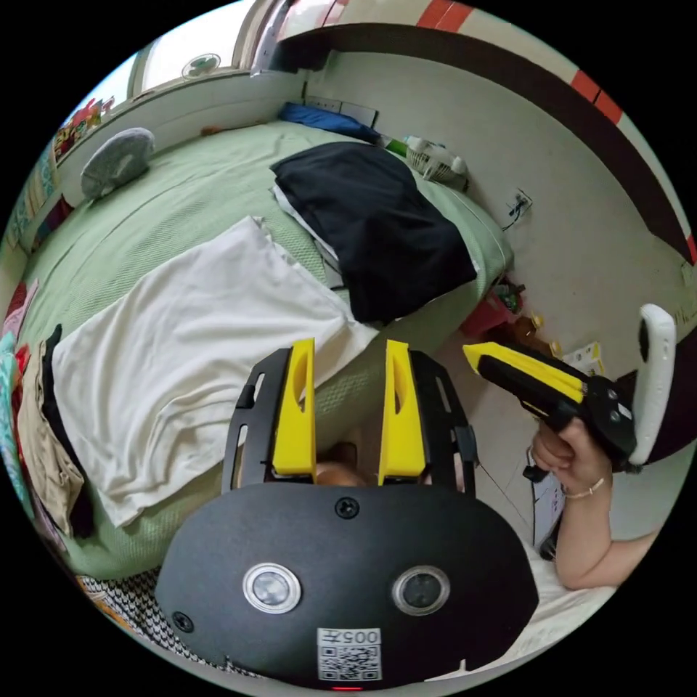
does point [470, 284] exceed 0.3 m in distance from the camera
yes

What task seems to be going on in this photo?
Someone seems to be using hand-held grippers to fold or sort clothes on a bed.

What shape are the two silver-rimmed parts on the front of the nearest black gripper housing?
Round

How far away does the spot located at [196, 348] sit from the point where this was shot in metres?
0.269

Point [247, 279]: less than 0.13 m from camera?
no

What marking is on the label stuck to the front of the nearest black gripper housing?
The label has a black-and-white QR code with some printed characters above it.

